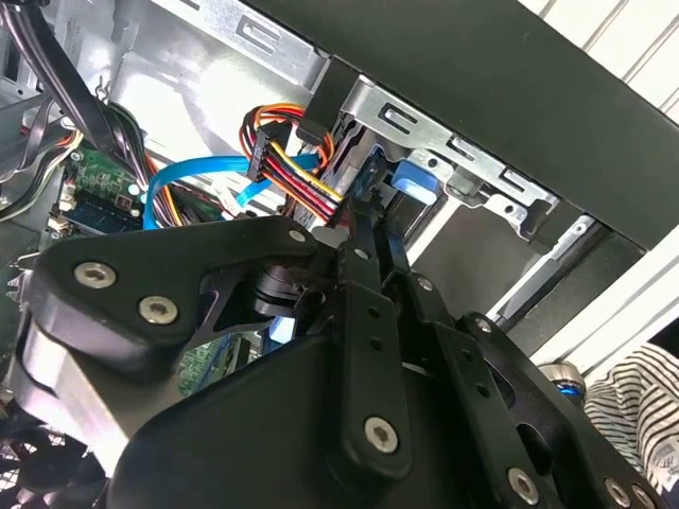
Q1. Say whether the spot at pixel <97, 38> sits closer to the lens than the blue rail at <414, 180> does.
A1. Nope

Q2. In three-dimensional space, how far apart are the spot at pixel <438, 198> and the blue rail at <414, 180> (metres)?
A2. 0.021

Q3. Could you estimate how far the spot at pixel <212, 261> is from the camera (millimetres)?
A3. 87

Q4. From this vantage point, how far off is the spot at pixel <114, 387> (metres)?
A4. 0.065

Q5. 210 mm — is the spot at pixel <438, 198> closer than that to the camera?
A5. Yep

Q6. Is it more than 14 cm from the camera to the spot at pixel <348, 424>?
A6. Nope

